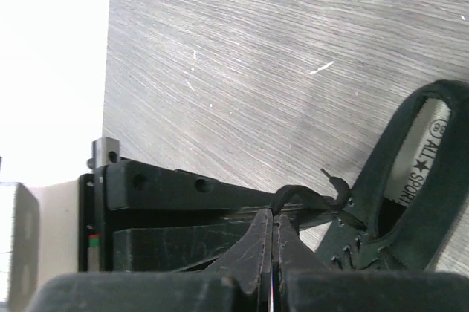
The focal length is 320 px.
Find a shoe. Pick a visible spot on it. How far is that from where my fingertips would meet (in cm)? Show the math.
Where the fingertips would meet: pixel (273, 215), depth ~ 14.9 cm
Shoe: pixel (436, 145), depth ~ 18.4 cm
Ahead = object depth - fingertip depth = 18.4 - 14.9 = 3.5 cm
Right of the fingertips ~ 9.3 cm
Down from the fingertips ~ -3.7 cm
Straight-line distance = sqrt(ahead**2 + right**2 + down**2) = sqrt(3.5**2 + 9.3**2 + (-3.7)**2) = 10.6 cm
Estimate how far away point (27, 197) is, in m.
0.11
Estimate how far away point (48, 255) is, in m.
0.13
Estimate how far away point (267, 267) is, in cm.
8.1
